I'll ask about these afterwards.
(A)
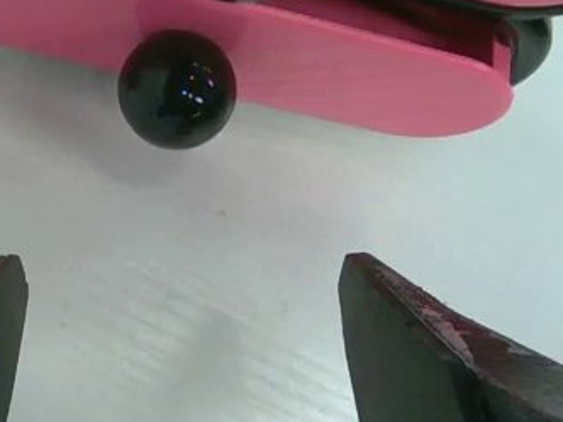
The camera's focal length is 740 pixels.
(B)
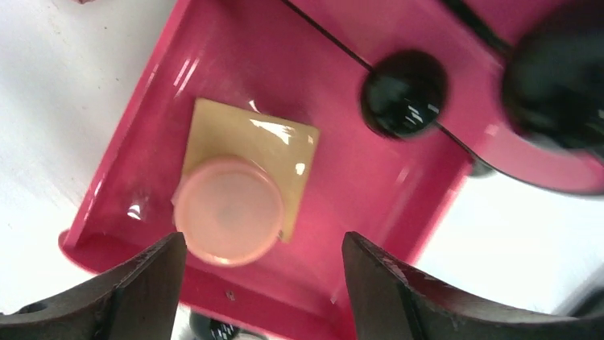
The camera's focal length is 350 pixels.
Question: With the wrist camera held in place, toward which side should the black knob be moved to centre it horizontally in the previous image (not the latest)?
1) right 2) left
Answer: 1

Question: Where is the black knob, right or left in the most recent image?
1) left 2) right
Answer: 2

